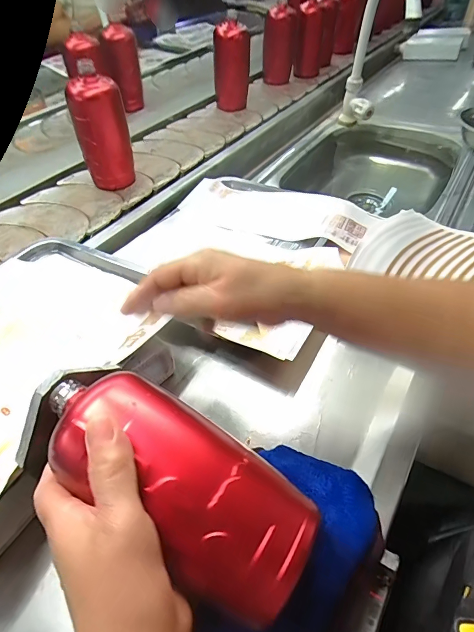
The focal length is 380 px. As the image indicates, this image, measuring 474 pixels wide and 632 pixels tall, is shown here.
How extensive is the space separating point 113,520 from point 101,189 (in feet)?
2.095

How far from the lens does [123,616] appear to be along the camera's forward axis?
162mm

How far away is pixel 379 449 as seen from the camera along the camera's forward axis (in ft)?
1.281

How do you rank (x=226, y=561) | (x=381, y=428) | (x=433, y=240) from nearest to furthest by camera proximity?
(x=226, y=561) < (x=381, y=428) < (x=433, y=240)

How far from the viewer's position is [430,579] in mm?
319

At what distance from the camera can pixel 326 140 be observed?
0.938 m

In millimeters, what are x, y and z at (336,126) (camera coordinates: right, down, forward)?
(245, -469, 926)

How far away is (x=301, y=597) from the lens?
9.11 inches

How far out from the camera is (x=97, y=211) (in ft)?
2.076

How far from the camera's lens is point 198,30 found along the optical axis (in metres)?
1.427

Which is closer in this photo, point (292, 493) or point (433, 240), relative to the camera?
point (292, 493)

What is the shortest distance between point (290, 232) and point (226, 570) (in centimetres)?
47.6

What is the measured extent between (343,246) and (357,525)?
1.281 ft

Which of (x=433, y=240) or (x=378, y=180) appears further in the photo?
(x=378, y=180)

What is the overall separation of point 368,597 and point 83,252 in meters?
0.464

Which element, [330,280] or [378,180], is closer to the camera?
[330,280]

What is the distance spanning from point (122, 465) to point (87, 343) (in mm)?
230

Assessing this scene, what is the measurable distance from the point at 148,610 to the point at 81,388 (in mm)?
146

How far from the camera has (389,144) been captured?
94.7 centimetres

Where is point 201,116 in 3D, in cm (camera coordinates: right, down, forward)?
(-8.9, -49.9, 94.0)

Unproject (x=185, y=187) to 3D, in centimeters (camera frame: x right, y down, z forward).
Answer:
(-9.0, -22.5, 65.7)

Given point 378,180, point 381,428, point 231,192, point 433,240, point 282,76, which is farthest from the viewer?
point 282,76

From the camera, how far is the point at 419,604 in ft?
1.030
